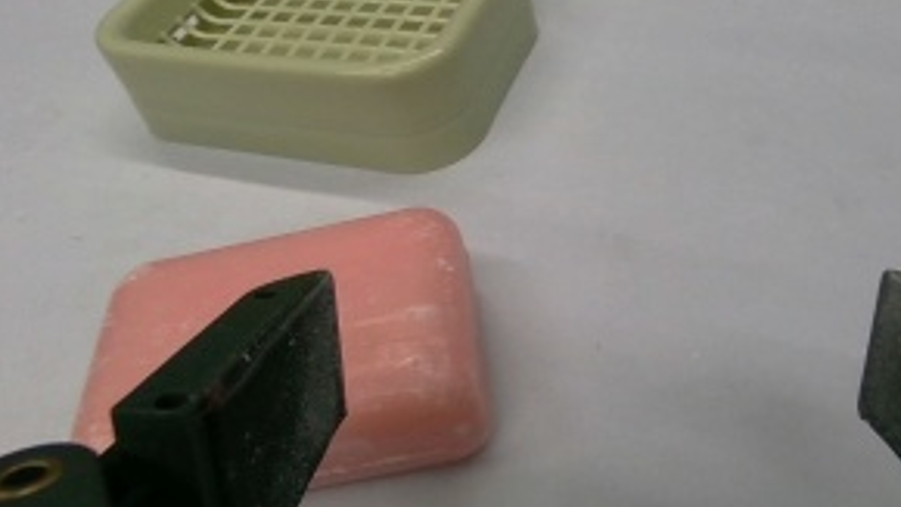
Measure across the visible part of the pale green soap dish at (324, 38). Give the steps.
Real size ≈ 13.0 cm
Edge pixels: (97, 37), (529, 47)
Size in the image = sqrt((529 - 97)^2 + (47 - 37)^2) = 432 px
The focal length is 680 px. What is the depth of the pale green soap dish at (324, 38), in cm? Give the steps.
Depth = focal length * real size / size in the image = 680 * 13.0 / 432 = 20.5 cm
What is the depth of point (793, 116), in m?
0.19
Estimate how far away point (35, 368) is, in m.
0.17
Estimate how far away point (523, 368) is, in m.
0.15
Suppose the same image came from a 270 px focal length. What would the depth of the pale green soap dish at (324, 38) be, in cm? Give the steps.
Depth = focal length * real size / size in the image = 270 * 13.0 / 432 = 8.1 cm
